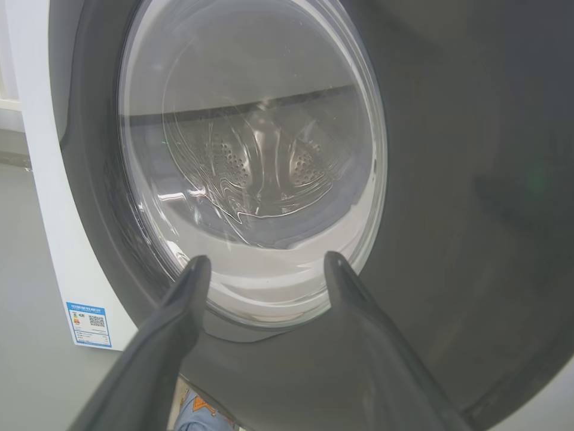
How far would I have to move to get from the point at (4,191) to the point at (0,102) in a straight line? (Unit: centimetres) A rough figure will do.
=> Straight-line distance, the point at (4,191) to the point at (0,102): 48 centimetres.
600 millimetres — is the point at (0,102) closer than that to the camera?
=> no
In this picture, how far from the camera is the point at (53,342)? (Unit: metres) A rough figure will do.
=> The camera is separated from the point at (53,342) by 0.55 metres.
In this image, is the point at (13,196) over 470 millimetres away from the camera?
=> yes
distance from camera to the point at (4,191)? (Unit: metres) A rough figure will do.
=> In camera coordinates, the point at (4,191) has a depth of 1.00 metres.
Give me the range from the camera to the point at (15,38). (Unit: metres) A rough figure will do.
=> The camera is separated from the point at (15,38) by 0.31 metres.
